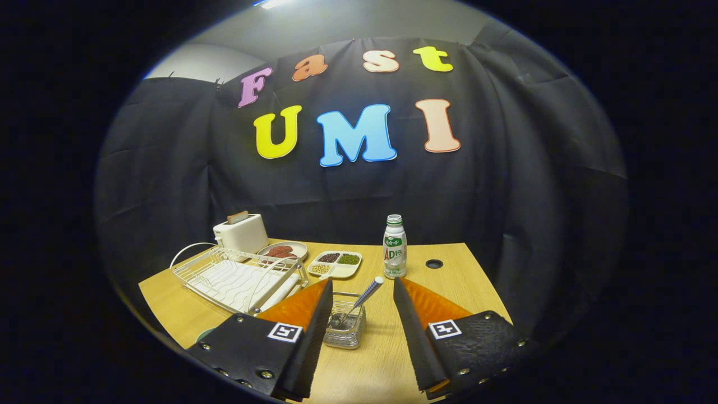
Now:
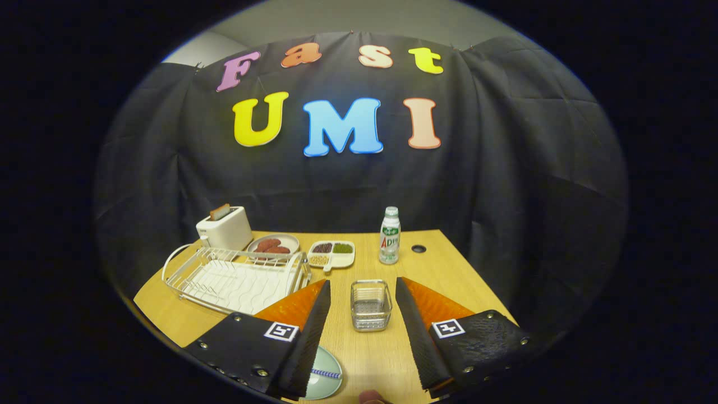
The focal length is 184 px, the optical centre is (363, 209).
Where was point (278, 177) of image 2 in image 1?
[296, 187]
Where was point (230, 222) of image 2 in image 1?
[244, 226]
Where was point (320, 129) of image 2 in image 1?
[333, 140]
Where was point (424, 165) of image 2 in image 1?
[444, 171]
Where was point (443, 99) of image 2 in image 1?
[458, 97]
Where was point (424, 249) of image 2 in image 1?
[440, 264]
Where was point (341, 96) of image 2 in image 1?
[351, 105]
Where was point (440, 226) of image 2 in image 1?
[465, 240]
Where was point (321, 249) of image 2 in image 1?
[327, 259]
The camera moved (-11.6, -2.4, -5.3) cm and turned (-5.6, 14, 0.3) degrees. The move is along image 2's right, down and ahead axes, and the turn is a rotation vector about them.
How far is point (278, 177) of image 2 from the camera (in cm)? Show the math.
In image 1: (296, 187)
Lens distortion: too large to triangulate
Depth by eye ≈ 74.0 cm
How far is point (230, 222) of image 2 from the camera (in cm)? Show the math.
In image 1: (244, 226)
Lens distortion: too large to triangulate
Depth by eye ≈ 51.2 cm
